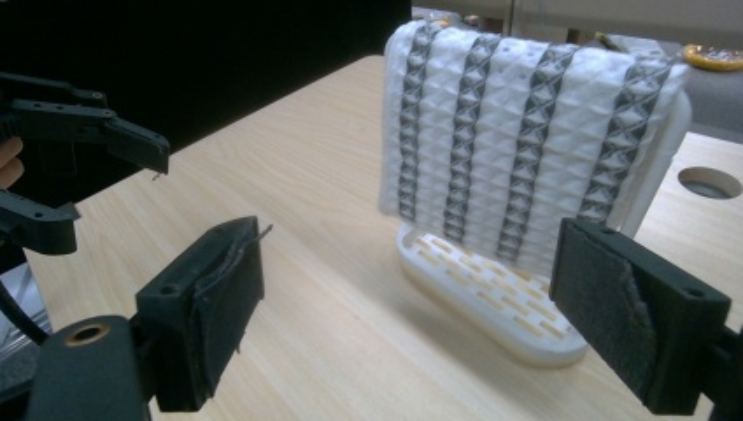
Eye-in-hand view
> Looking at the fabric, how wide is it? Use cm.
13.5 cm
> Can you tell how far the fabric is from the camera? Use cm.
17.7 cm
